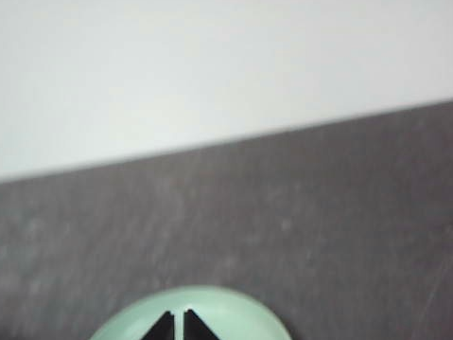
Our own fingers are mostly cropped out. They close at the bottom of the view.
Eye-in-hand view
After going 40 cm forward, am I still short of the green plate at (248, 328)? No.
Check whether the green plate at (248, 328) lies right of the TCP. Yes.
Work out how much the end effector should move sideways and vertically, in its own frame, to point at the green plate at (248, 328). Right 6.5 cm; down 15.9 cm.
